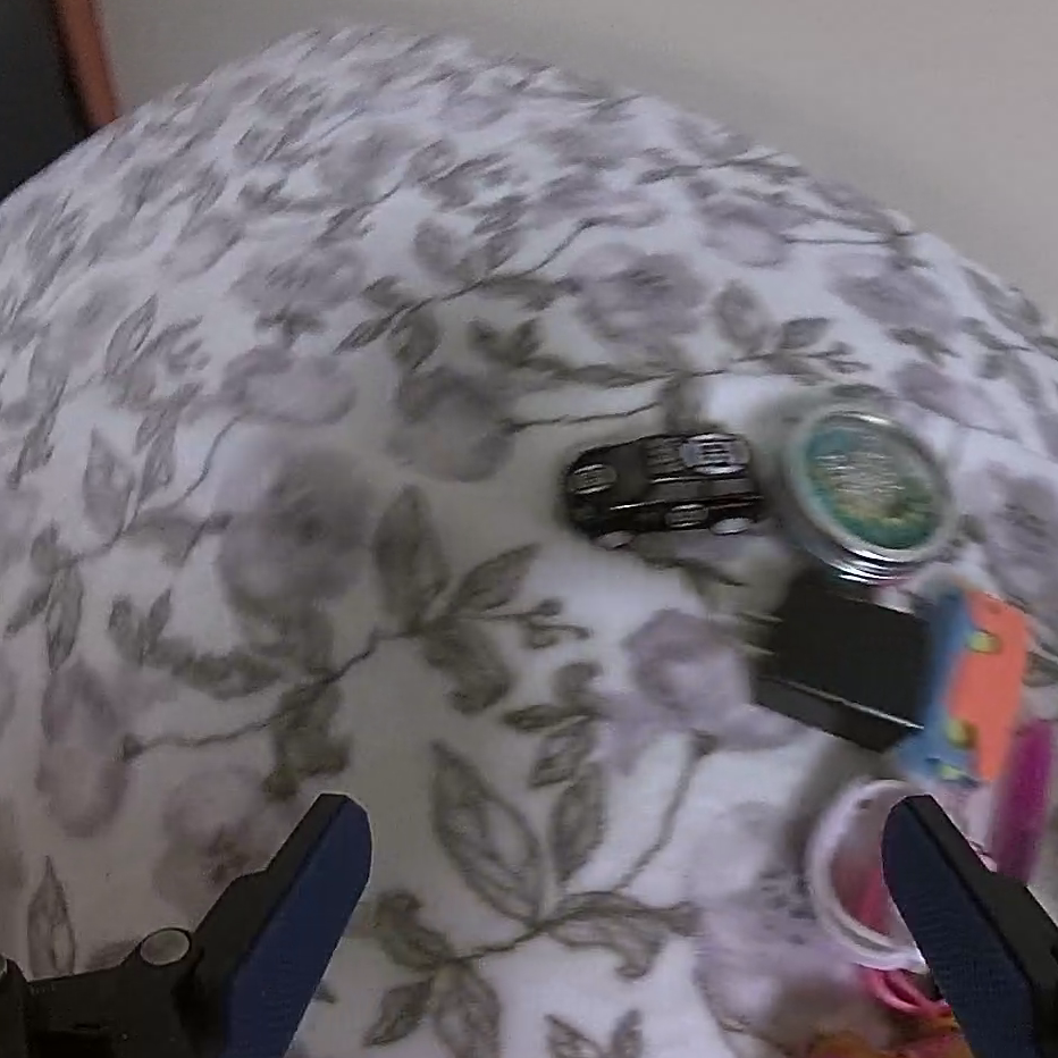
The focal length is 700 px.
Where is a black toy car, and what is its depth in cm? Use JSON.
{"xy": [671, 481], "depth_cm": 23.0}
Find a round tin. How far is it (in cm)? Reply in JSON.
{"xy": [866, 502], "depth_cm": 23.3}
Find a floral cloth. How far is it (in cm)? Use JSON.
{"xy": [167, 527], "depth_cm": 22.6}
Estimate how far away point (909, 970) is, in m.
0.191
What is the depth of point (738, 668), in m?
0.232
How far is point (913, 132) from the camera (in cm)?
32.3
